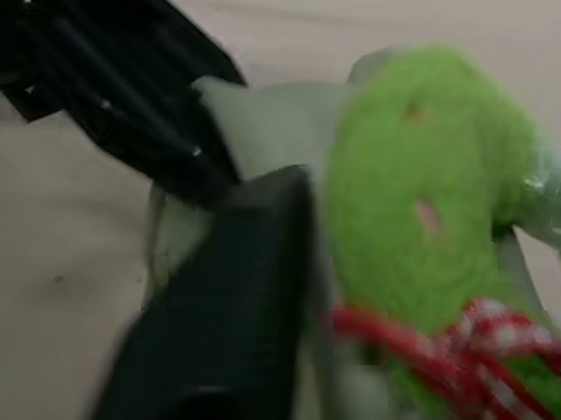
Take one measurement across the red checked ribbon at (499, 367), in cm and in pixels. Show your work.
True size ~ 1.4 cm
Opposite edges: (458, 417), (535, 324)
Size in pixels = sqrt((535 - 458)**2 + (417 - 324)**2) = 121 px
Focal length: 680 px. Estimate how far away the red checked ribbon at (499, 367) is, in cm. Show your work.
Distance from the camera = focal length * true size / size in pixels = 680 * 1.4 / 121 = 7.9 cm
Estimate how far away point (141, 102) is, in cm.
13.6
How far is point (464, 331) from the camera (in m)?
0.08
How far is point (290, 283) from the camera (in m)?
0.09
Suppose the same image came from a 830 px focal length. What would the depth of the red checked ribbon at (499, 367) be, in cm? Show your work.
Distance from the camera = focal length * true size / size in pixels = 830 * 1.4 / 121 = 9.6 cm
